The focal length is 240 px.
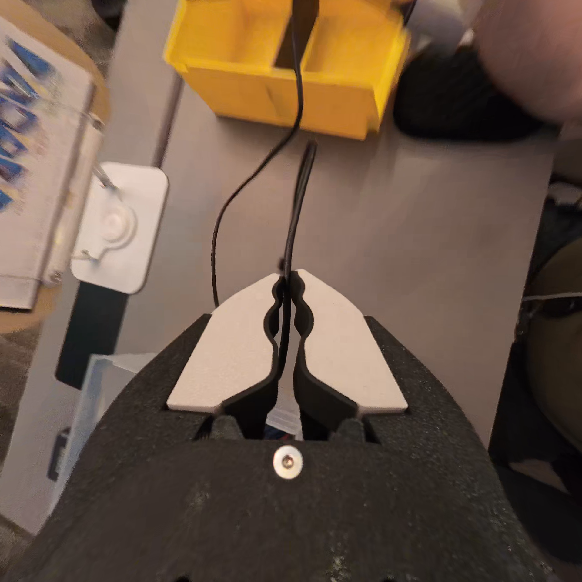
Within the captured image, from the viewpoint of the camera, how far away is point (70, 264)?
468 mm

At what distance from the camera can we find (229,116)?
415 millimetres

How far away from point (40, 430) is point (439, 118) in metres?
0.83

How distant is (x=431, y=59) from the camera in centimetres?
33.2

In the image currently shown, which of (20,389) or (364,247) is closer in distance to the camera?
(364,247)

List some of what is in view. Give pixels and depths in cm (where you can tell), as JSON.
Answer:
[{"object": "thin black cable", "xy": [294, 220]}, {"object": "grey table", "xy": [393, 220], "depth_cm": 34.8}, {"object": "yellow bin", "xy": [283, 91], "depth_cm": 31.3}]

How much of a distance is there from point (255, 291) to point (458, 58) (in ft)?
1.46

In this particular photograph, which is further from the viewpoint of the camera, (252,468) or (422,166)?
(422,166)

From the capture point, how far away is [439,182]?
0.34 metres

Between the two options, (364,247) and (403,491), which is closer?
(403,491)

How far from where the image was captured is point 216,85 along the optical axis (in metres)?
0.34

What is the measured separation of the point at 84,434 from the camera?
32.9cm

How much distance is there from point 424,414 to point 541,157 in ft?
1.42

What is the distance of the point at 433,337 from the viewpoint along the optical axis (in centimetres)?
32.7

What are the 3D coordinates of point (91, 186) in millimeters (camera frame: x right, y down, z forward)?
(-379, -199, 465)

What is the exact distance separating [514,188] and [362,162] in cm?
19.7

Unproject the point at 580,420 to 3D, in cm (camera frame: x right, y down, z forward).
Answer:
(37.4, 16.8, 31.6)

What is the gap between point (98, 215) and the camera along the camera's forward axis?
45.5 centimetres
